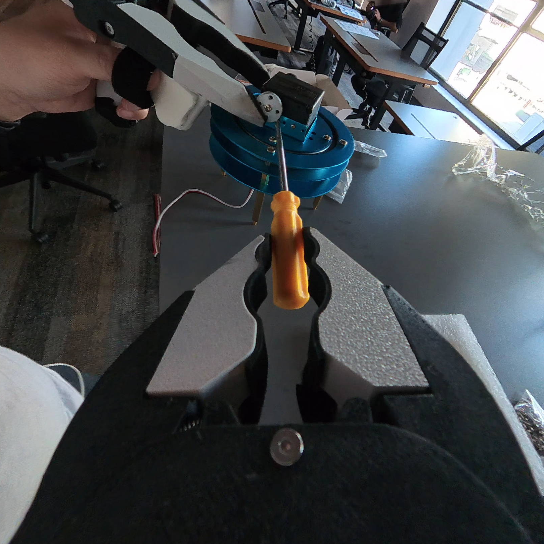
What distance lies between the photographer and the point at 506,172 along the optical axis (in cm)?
41.6

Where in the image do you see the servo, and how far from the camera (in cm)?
(295, 96), 18.5 cm

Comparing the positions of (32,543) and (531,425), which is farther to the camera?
(531,425)

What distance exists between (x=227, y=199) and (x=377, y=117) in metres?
2.779

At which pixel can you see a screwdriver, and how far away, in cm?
(288, 264), 13.1 cm

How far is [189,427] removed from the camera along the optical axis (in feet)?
0.208

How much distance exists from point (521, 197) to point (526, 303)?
0.220 m

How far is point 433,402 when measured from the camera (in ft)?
0.197

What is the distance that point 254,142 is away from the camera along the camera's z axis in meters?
0.189

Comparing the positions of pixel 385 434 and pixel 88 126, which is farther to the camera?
pixel 88 126

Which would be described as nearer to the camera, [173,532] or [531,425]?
[173,532]

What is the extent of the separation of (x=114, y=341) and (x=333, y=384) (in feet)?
4.681

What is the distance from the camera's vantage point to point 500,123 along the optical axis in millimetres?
3090

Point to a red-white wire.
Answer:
[193, 191]

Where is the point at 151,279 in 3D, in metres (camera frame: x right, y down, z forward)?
(-0.622, 0.033, 1.480)

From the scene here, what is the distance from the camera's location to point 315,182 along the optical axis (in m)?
0.210

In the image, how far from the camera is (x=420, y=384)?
0.064 meters

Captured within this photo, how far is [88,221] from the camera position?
1594mm

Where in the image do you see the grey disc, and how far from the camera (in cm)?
(270, 107), 18.8 cm

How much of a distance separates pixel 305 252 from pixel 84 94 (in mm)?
232

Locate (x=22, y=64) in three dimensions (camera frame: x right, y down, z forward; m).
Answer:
(-0.163, -0.138, 0.185)
